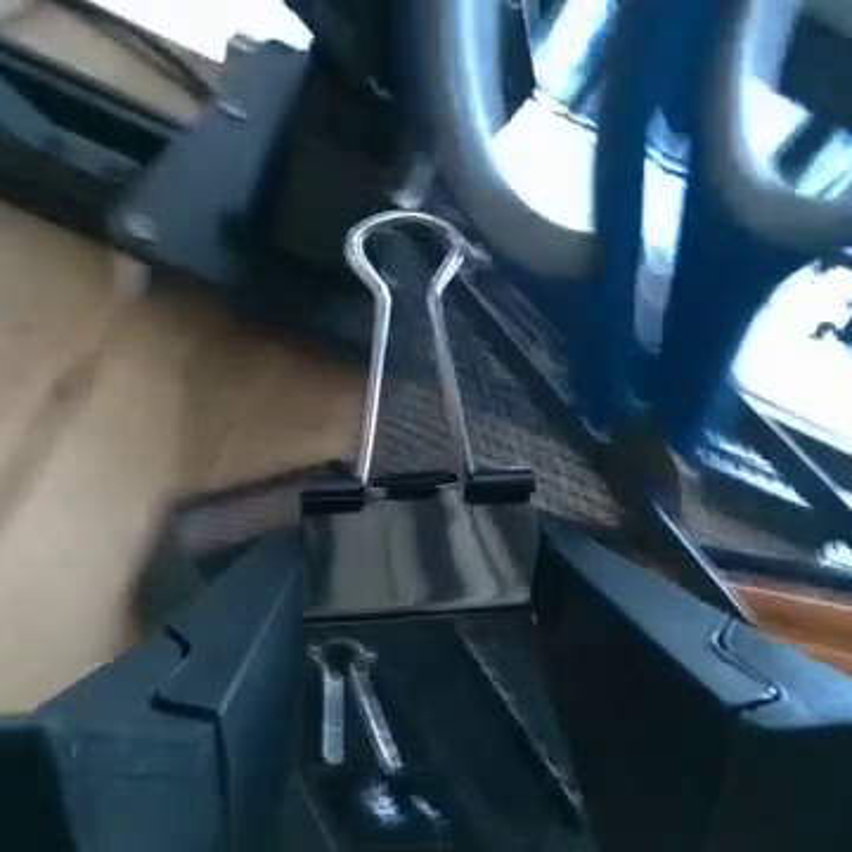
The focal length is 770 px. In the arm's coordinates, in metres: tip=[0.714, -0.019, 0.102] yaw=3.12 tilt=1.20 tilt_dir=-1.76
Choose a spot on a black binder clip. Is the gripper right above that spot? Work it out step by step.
Black binder clip: pixel (417, 550)
Spot straight below the gripper: (428, 556)
Gap right in the picture ≈ -0.004 m
Gap up in the picture ≈ -0.001 m
Picture right, in the arm's axes = (cos(yaw), sin(yaw)) = (cos(3.12), sin(3.12)) = (-1.000, 0.022)
Picture up, in the arm's axes = (-sin(yaw), cos(yaw)) = (-0.022, -1.000)
Move = gap right × picture right + gap up × picture up = -0.004 × (-1.000, 0.022) + (-0.001) × (-0.022, -1.000) = (0.004, 0.001) m
New position = tip + move = (0.714, -0.019) + (0.004, 0.001) = (0.718, -0.018) m
Length of the move = √(0.004² + 0.001²) = 0.004 m
Lined up (within 0.02 m)? 0.004 < 0.02, so yes
